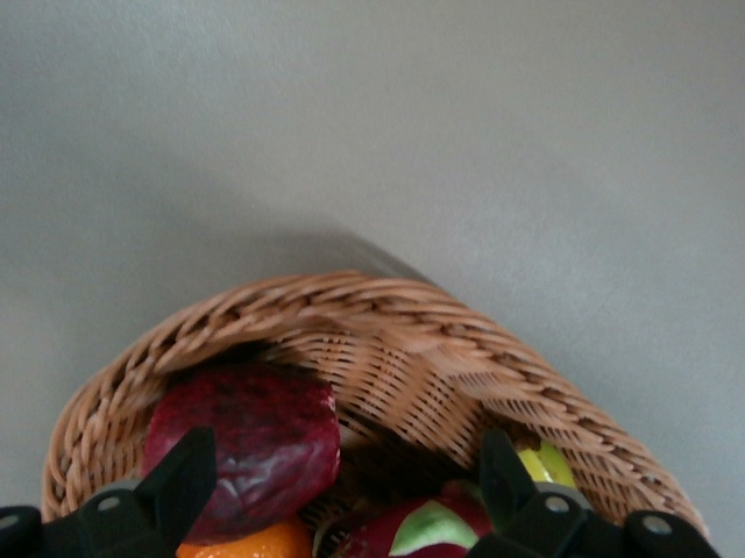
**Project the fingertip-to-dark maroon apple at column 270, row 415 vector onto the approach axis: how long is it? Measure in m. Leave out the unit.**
0.013

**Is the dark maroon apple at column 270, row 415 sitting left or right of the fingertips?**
left

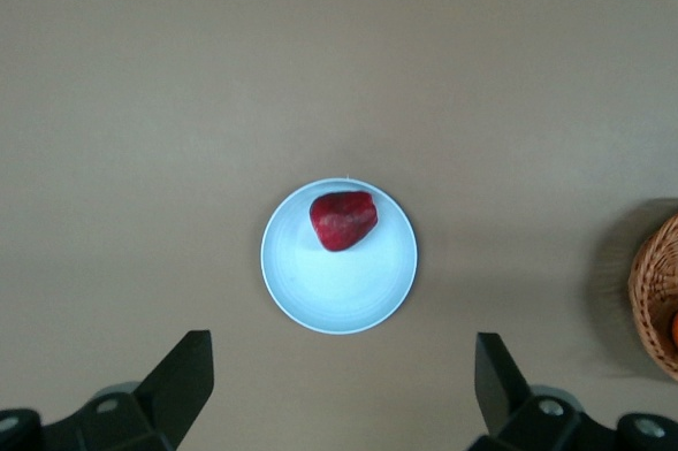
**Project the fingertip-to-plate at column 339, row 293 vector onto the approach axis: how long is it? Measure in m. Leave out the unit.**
0.411

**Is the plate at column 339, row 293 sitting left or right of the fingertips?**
left

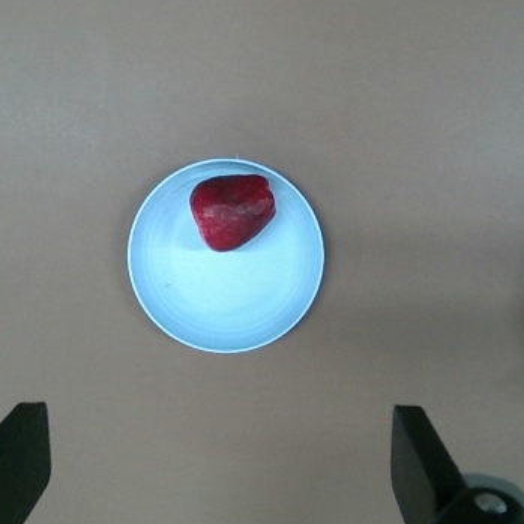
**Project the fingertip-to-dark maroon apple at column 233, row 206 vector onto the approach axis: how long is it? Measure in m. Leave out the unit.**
0.377

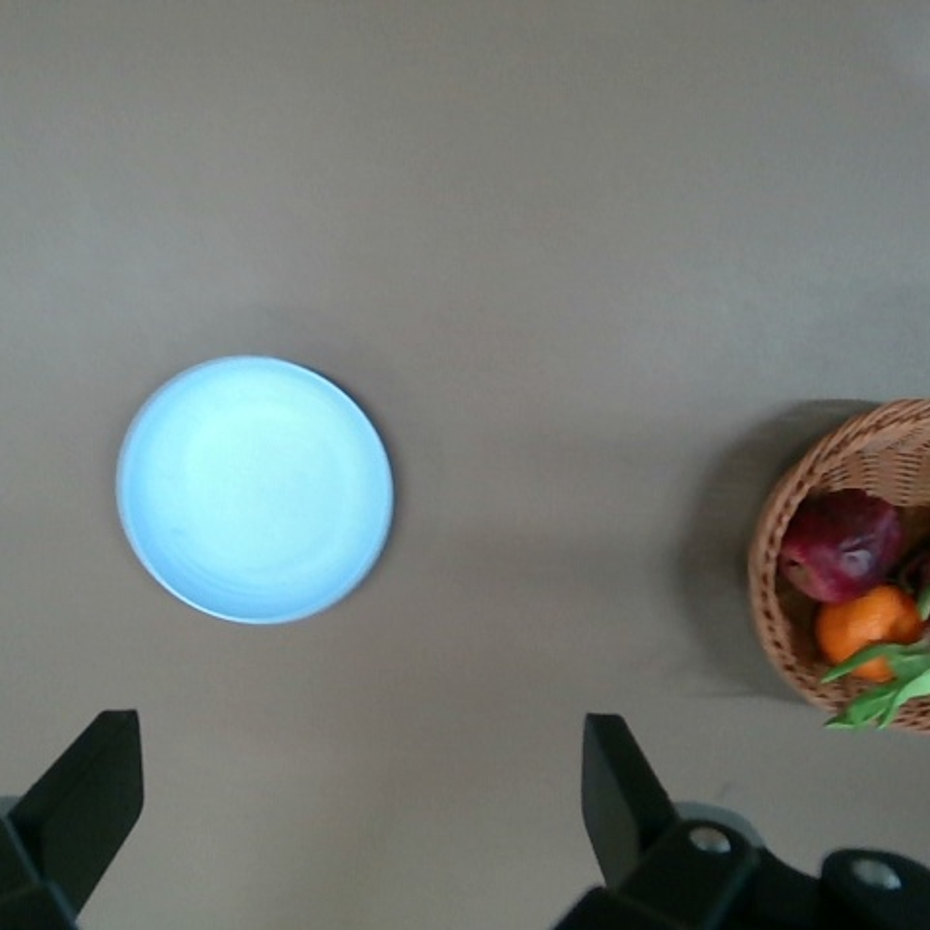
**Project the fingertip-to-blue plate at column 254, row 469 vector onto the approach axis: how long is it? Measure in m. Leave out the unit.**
0.407

